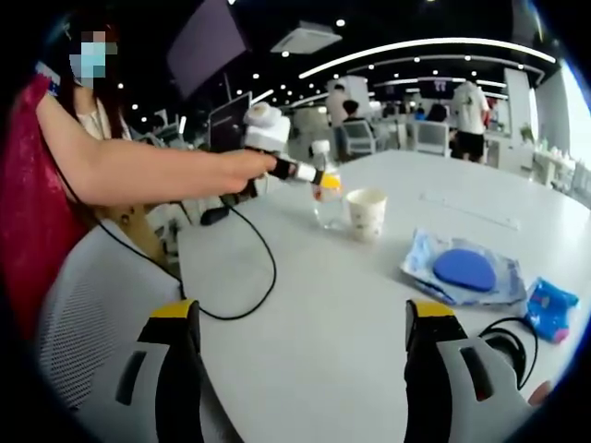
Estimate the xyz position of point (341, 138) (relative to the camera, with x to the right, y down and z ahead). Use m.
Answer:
(0.728, -1.374, 3.177)

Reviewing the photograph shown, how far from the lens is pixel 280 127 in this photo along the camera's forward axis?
28.2 cm

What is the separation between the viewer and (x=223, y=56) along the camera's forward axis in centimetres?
48.7

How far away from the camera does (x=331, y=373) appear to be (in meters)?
0.153

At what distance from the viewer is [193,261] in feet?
1.246

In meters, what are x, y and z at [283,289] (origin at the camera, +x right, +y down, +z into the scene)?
(-0.023, 0.107, 0.279)

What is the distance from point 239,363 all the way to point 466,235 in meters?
0.430

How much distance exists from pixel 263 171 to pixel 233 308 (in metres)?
0.210

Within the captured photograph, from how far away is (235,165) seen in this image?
258mm

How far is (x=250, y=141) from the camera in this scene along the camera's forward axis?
26.9 centimetres

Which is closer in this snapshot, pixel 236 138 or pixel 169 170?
pixel 169 170

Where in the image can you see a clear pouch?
(462,269)

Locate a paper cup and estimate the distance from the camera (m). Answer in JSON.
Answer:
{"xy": [367, 214], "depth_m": 0.307}

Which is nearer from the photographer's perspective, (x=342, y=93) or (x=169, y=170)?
(x=169, y=170)

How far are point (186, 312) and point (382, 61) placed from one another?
5.997 metres

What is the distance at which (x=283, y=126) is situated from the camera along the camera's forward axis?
11.23 inches

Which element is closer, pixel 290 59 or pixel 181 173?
pixel 181 173

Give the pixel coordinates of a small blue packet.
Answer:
(552, 309)

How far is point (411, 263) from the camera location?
248 mm

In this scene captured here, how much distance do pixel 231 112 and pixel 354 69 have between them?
527.4cm

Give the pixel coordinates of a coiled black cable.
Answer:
(503, 332)
